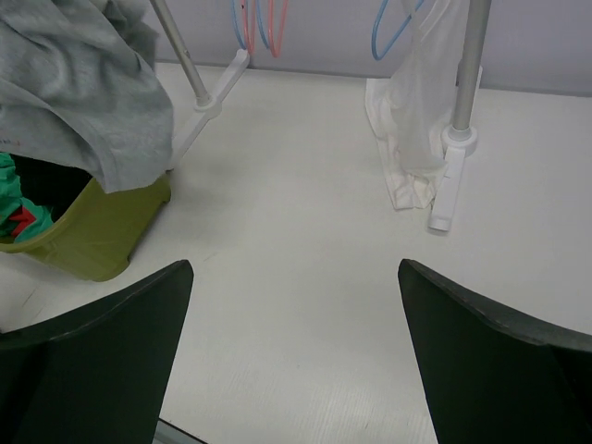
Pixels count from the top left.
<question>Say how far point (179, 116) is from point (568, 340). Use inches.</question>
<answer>They're about 33.1 inches apart.</answer>
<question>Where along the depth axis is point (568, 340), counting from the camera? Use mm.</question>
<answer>70 millimetres from the camera.</answer>
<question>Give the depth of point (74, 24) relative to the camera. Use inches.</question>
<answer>Close to 12.9 inches.</answer>
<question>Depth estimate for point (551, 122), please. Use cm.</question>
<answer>It's about 60.0 centimetres away.</answer>
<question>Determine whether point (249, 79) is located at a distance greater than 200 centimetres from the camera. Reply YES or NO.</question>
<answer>NO</answer>
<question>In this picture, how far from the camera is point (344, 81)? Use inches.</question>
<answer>It's about 29.9 inches away.</answer>
